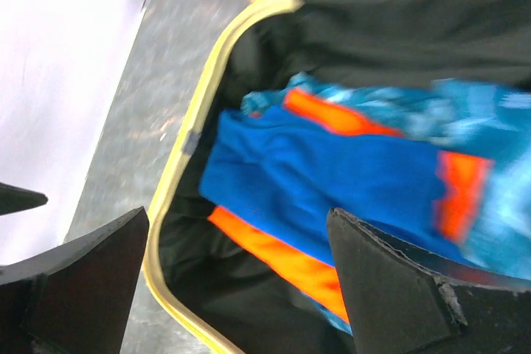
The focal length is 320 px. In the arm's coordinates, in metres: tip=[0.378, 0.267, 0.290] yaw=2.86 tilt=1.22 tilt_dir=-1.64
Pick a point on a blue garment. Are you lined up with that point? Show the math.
Blue garment: at (287, 171)
Going straight down, the gripper lands at: (338, 242)
Offset right in the image ≈ -0.052 m
Offset up in the image ≈ 0.083 m
Image right, in the arm's axes = (cos(yaw), sin(yaw)) = (cos(2.86), sin(2.86)) = (-0.961, 0.278)
Image up, in the arm's axes = (-sin(yaw), cos(yaw)) = (-0.278, -0.961)
Move = offset right × image right + offset up × image up = -0.052 × (-0.961, 0.278) + 0.083 × (-0.278, -0.961) = (0.027, -0.094) m
Target = tip + move = (0.378, 0.267) + (0.027, -0.094) = (0.405, 0.173) m
Distance to move = √(0.027² + (-0.094)²) = 0.098 m
Lined up (within 0.02 m)? 0.098 ≥ 0.02, so no
